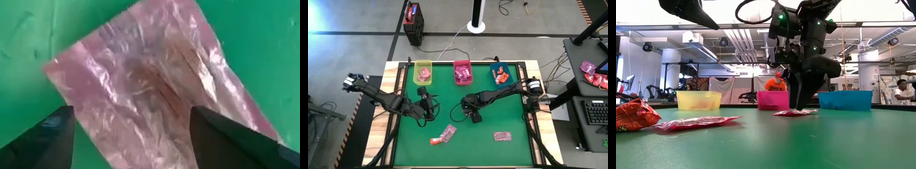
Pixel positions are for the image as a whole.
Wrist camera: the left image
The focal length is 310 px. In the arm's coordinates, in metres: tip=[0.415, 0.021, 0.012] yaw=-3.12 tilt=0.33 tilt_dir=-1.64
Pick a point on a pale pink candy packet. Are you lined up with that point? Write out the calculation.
Pale pink candy packet: pixel (173, 35)
Going straight down, the gripper lands at: (139, 119)
Offset right in the image ~ 0.013 m
Offset up in the image ~ 0.033 m
Image right, in the arm's axes = (cos(yaw), sin(yaw)) = (cos(-3.12), sin(-3.12)) = (-1.000, -0.022)
Image up, in the arm's axes = (-sin(yaw), cos(yaw)) = (0.022, -1.000)
Move = offset right * image right + offset up * image up = 0.013 * (-1.000, -0.022) + 0.033 * (0.022, -1.000) = (-0.012, -0.033) m
Goal = tip + move = (0.415, 0.021) + (-0.012, -0.033) = (0.403, -0.012) m
Distance to move = sqrt((-0.012)**2 + (-0.033)**2) = 0.035 m
Lined up (within 0.02 m)? 0.035 >= 0.02, so no
